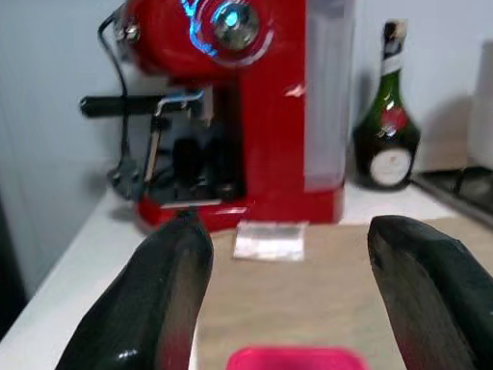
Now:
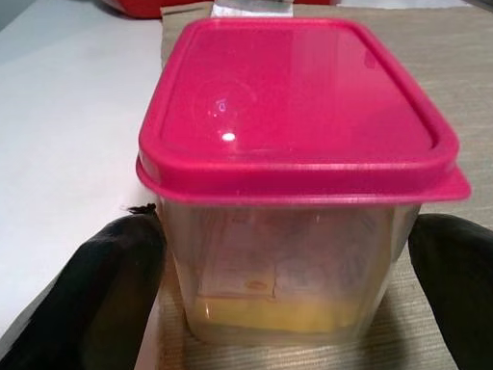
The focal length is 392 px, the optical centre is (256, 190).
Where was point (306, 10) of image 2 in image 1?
[314, 232]
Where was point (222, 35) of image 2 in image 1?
[255, 367]
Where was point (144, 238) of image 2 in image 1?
out of view
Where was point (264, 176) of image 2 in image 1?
out of view
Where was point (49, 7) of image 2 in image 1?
[97, 230]
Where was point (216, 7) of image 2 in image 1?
[239, 238]
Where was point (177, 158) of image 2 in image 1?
out of view
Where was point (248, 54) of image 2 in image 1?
out of view
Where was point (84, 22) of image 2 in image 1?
[127, 249]
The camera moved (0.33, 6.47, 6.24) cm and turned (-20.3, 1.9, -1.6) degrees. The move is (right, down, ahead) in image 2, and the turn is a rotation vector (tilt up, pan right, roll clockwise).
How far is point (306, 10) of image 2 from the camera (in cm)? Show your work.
Same point in image 1: (314, 232)
Lens distortion: small
Corrected for the turn = (314, 232) rotated by (20.3, -1.9, 1.6) degrees = (303, 93)
Parallax in y = 93 - 10 = 83 px
Pixels from centre = 93 - 190 = -97 px
Depth = (focal length · move down - pixels from centre · move ahead) / parallax = (392 · 6.47 - (-97) · 6.24) / 83 = (2536.24 - (-605.28)) / 83 = 3141.52 / 83 = 37.8 cm
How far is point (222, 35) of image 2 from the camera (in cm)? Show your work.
Same point in image 1: (255, 367)
Lens distortion: small
Corrected for the turn = (255, 367) rotated by (20.3, -1.9, 1.6) degrees = (240, 217)
Parallax in y = 217 - 35 = 182 px
Pixels from centre = 217 - 190 = 27 px
Depth = (focal length · move down - pixels from centre · move ahead) / parallax = (392 · 6.47 - 27 · 6.24) / 182 = (2536.24 - 168.48) / 182 = 2367.76 / 182 = 13.0 cm
